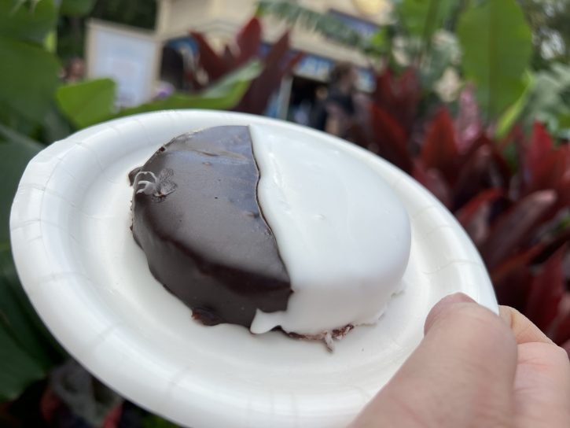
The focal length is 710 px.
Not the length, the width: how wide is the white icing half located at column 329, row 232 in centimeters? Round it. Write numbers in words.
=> four centimetres
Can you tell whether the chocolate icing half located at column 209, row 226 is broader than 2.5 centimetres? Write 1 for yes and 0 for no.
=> 1
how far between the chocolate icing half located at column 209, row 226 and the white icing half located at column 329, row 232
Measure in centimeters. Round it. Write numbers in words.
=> four centimetres
